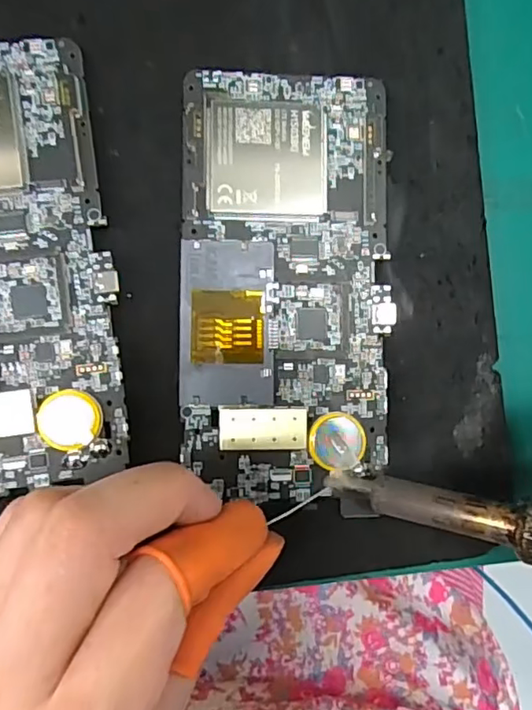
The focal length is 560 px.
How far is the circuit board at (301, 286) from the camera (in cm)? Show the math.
Edges: (298, 76), (290, 504)
Real size ≈ 15.1 cm
Size in pixels = √((298 - 290)² + (504 - 76)²) = 428 px
Depth = focal length · real size / size in pixels = 560 · 15.1 / 428 = 19.8 cm
